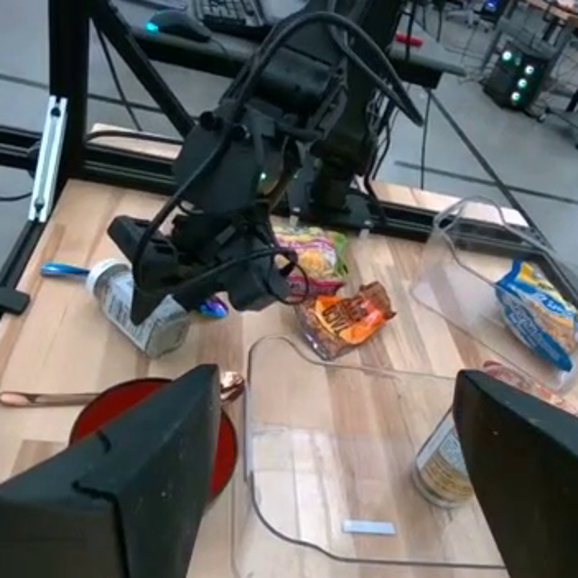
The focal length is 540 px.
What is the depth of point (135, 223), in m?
0.429
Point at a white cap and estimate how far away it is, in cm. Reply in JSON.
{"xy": [104, 265], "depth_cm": 52.3}
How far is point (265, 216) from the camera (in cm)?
45.2
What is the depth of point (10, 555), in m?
0.040
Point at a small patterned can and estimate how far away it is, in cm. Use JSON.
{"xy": [442, 476], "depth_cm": 44.6}
